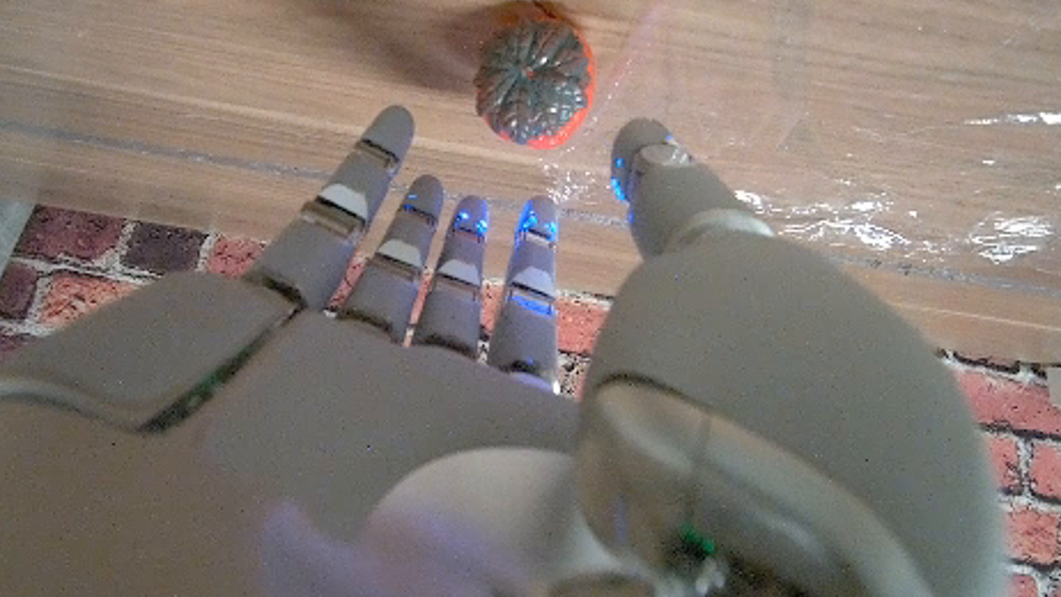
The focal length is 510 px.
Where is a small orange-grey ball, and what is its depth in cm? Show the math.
Pixel: (533, 72)
Edges: (490, 126), (582, 33)
Apparent span = √((582 - 490)² + (126 - 33)²) = 131 px
Physical span ≈ 4.1 cm
Depth = focal length × physical span / apparent span = 510 × 4.1 / 131 = 16.0 cm
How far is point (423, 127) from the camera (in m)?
0.264
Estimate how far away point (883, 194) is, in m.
0.262
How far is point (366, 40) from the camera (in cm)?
20.1
